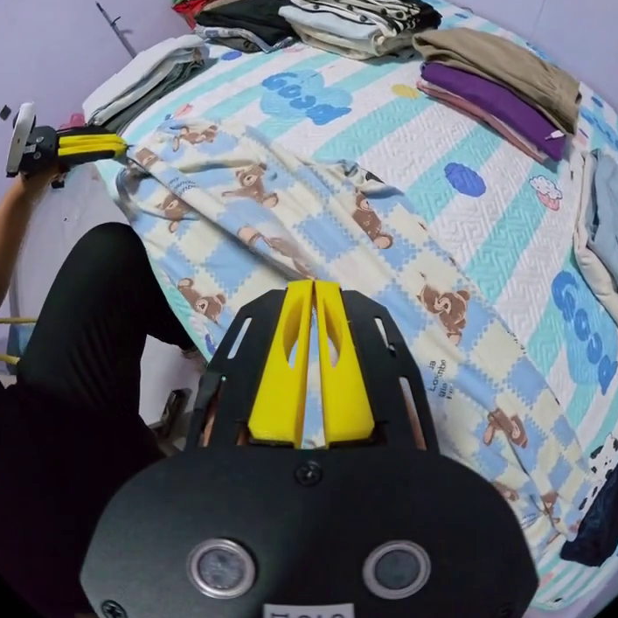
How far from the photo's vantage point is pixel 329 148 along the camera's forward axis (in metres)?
0.359

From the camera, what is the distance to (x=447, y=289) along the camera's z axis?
0.971 ft

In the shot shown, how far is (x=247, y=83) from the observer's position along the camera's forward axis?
41.9cm

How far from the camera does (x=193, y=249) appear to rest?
335mm

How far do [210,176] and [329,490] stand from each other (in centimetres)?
42.8

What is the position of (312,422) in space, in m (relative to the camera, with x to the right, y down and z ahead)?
(0.004, 0.141, 0.289)

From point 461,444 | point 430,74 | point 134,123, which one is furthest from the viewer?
point 134,123

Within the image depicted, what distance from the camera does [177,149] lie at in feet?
1.165

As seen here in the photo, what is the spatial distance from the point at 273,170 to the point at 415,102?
0.350 meters

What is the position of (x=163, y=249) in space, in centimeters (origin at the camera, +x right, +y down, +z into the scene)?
(-23.4, -9.1, 34.9)

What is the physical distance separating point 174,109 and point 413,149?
54.9 cm

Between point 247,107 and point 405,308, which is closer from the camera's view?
point 405,308

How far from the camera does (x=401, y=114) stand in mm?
364

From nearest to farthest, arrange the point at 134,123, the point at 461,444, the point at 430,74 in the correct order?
the point at 461,444
the point at 430,74
the point at 134,123

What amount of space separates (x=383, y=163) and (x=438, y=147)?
0.398 feet

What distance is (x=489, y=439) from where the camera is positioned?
0.249 metres

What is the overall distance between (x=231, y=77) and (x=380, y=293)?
2.108 ft

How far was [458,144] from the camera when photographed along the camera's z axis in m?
0.339

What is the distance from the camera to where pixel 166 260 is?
350 mm

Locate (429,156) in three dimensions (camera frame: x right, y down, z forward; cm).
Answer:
(20.8, -25.8, 34.1)

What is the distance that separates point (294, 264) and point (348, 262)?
0.069 meters

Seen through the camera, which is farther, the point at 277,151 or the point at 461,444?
the point at 277,151
